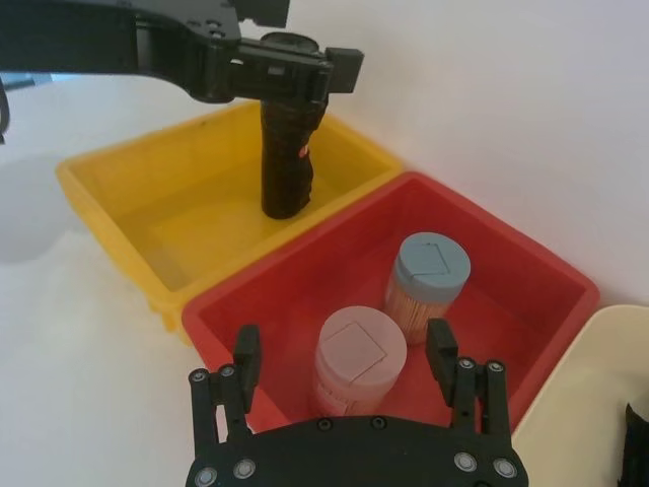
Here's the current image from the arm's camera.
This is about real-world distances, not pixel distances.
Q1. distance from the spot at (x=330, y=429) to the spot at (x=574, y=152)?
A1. Estimated: 28.6 centimetres.

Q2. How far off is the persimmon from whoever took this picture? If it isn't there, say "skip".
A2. skip

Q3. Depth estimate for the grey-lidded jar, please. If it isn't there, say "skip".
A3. 29.1 centimetres from the camera.

